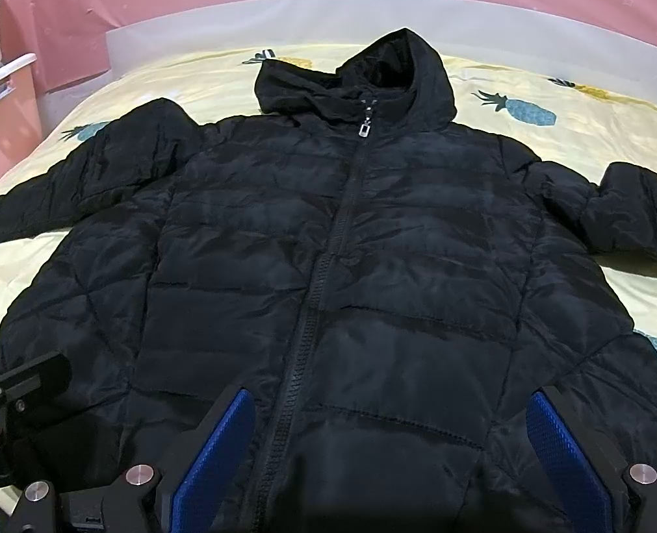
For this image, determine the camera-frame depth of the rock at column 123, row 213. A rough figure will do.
not in view

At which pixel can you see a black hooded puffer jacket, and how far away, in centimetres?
column 337, row 305, 26 centimeters

